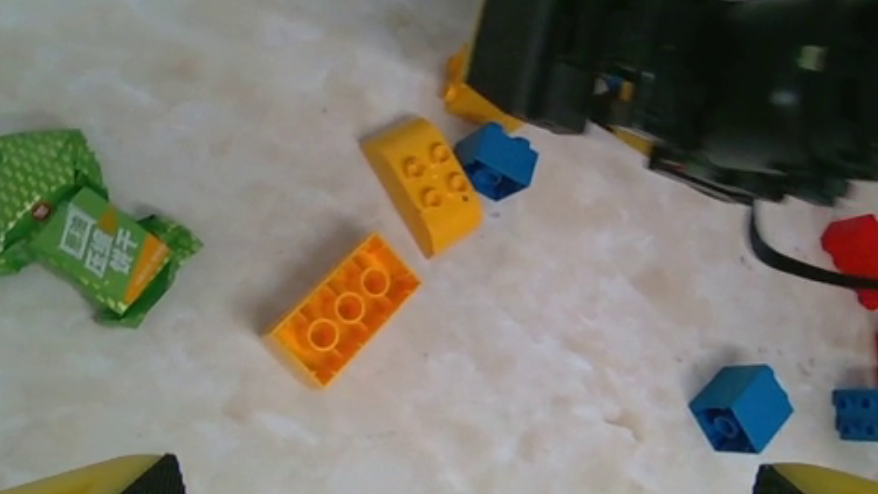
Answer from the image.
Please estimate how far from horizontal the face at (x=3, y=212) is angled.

About 14°.

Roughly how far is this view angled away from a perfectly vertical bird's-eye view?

About 28°.

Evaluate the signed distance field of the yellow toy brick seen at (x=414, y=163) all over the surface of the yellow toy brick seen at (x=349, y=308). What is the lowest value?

About 1.9 centimetres.

